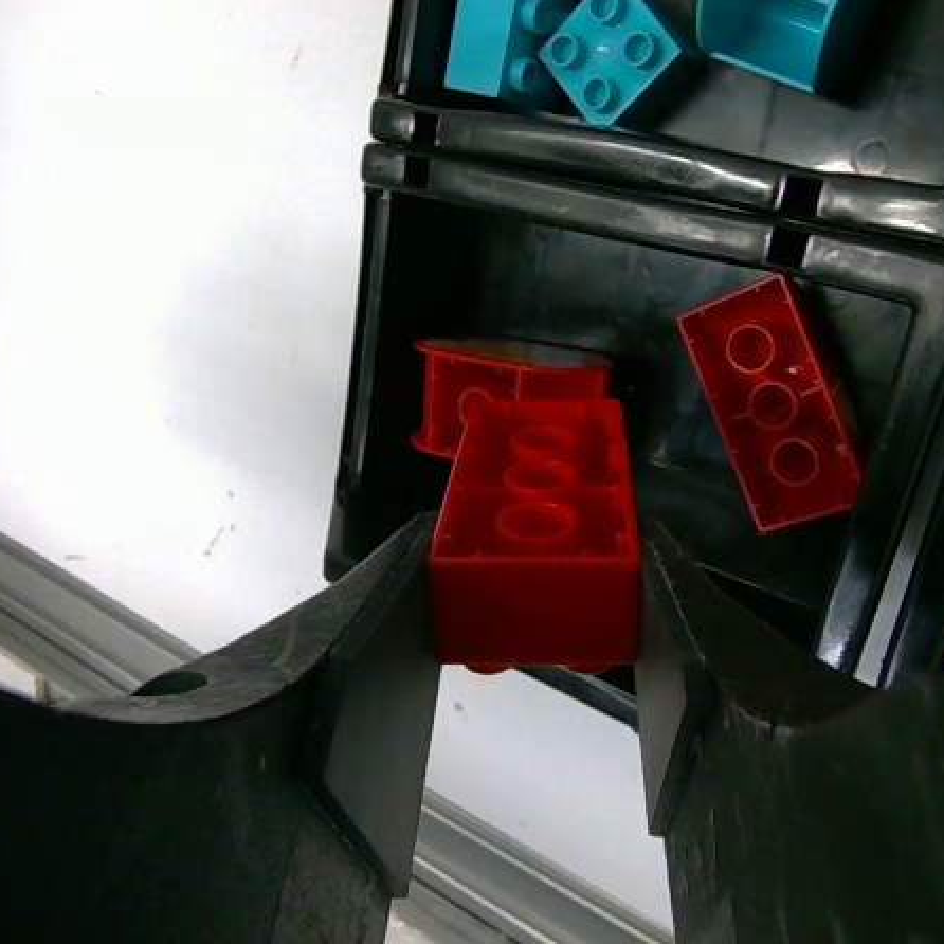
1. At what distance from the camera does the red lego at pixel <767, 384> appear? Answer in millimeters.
Approximately 219 mm.
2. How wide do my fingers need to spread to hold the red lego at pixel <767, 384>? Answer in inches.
Approximately 1.2 in.
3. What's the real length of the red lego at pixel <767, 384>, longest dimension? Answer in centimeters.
Approximately 6.3 cm.
